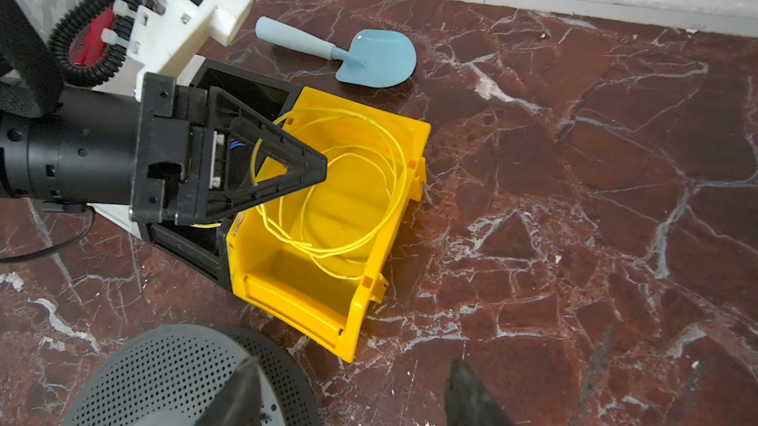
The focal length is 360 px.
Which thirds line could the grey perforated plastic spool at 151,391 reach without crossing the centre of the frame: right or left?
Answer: left
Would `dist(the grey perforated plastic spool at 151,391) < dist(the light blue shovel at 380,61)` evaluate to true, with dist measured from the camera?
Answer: yes
